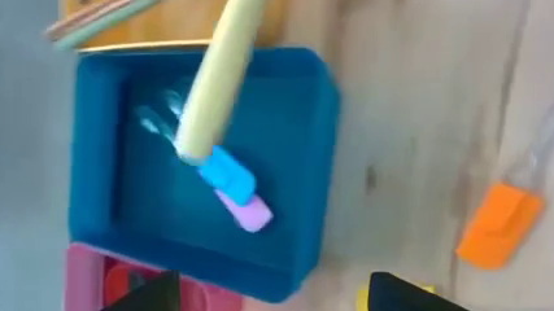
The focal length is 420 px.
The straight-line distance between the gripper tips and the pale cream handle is 11 centimetres.
